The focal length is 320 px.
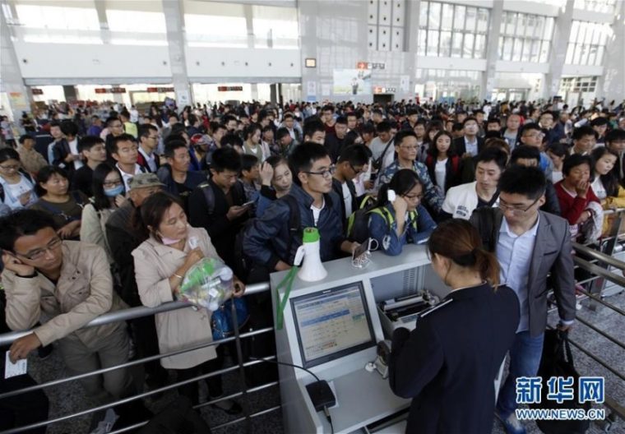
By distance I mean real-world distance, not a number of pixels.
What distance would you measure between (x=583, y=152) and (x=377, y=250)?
3886 mm

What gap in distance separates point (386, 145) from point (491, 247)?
3.43 meters

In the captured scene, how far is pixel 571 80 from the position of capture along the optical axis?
26.0 metres

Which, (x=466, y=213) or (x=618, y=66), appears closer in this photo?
(x=466, y=213)

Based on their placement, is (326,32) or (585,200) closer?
(585,200)

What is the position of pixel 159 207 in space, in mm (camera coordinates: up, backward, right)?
(49, -1690, -801)

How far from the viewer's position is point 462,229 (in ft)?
3.93

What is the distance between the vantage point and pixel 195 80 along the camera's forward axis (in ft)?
52.1

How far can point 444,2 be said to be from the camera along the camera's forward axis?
64.3ft

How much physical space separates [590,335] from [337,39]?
61.1ft

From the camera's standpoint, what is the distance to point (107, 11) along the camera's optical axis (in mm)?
14734

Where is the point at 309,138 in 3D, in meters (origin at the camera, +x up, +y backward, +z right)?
(1.15, -4.76, -0.04)

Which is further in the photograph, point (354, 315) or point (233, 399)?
point (233, 399)

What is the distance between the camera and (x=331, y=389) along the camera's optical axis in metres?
1.45

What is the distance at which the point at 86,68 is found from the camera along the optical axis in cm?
1409

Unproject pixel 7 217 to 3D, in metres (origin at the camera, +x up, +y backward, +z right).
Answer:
(0.00, -1.46, -1.37)

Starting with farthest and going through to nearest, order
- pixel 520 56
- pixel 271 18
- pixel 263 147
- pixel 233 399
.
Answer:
pixel 520 56
pixel 271 18
pixel 263 147
pixel 233 399

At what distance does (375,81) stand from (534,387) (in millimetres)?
19964

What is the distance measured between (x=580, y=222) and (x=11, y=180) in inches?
220

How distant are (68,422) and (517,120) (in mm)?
6624

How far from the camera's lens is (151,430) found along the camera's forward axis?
140 cm

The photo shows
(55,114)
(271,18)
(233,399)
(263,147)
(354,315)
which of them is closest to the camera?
(354,315)

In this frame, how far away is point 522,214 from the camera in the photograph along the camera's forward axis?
170cm
